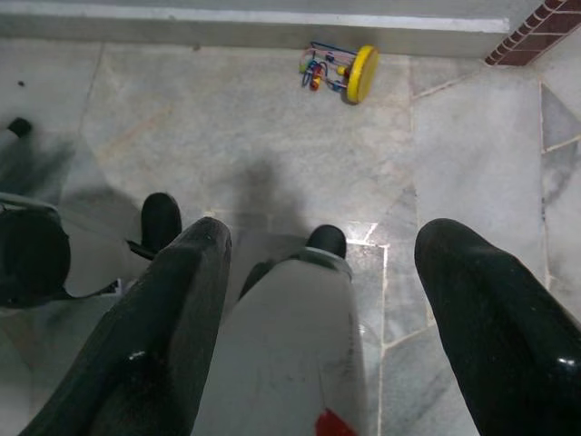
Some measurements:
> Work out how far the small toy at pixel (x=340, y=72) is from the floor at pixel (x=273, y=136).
16.0 centimetres
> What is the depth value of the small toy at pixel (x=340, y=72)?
63.2 centimetres
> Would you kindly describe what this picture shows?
Two dark gripper fingers point down over a grey and white stone floor, where a small object with a yellow disc and colourful wires lies near the wall, with pale objects with black feet in the foreground and at the left.
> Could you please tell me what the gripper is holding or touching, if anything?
The gripper is open and doesn't appear to be holding anything.
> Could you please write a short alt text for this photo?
View from above between two black gripper fingers of a small yellow and multicoloured object on a stone floor.
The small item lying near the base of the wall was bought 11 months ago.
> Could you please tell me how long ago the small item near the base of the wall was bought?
It was bought 11 months ago.
